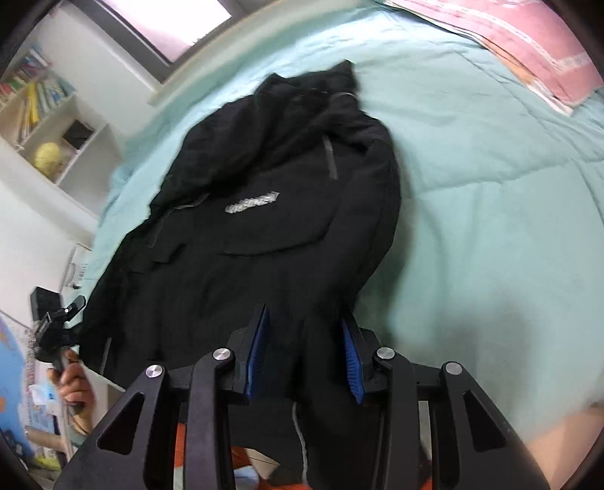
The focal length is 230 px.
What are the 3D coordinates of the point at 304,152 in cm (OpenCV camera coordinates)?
(0.3, -11.9, 26.6)

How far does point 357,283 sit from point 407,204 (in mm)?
92

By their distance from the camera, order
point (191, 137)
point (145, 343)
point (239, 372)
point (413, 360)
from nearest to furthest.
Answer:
point (239, 372)
point (413, 360)
point (145, 343)
point (191, 137)

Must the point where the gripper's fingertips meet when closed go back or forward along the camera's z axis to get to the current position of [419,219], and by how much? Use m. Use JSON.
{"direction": "forward", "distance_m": 0.035}

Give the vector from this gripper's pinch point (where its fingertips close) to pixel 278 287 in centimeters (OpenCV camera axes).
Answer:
(-2.0, -0.8, 5.5)

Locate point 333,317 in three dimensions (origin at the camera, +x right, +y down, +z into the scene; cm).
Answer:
(1.6, 3.3, 11.1)

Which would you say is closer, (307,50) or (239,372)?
(239,372)

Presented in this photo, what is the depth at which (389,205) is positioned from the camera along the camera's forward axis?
0.143 meters

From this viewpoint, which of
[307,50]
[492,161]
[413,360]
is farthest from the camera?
[307,50]

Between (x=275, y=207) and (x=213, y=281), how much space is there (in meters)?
0.099

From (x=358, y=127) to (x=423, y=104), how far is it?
0.351 feet

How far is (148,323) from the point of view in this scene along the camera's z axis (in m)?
0.247

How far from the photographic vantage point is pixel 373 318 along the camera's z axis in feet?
0.486

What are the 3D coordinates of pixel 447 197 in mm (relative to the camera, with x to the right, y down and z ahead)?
(118, -44, 159)

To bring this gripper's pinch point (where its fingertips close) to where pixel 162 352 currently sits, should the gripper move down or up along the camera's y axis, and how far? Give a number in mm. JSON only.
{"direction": "down", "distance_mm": 82}

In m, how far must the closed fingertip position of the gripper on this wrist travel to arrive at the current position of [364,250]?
0.050

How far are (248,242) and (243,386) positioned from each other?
0.586 ft

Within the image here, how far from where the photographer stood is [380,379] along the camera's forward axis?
0.218 ft

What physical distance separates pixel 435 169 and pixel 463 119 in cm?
9.7

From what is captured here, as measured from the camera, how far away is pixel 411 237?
161 millimetres

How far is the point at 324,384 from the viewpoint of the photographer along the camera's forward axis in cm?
9.6

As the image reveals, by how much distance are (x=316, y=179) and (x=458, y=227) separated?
145mm

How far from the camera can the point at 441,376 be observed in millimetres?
61

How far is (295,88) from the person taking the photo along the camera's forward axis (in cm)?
30.6

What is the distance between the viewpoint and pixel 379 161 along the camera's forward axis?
16.5 centimetres

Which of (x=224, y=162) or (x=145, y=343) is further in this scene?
(x=224, y=162)

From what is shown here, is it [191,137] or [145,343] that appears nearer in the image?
[145,343]
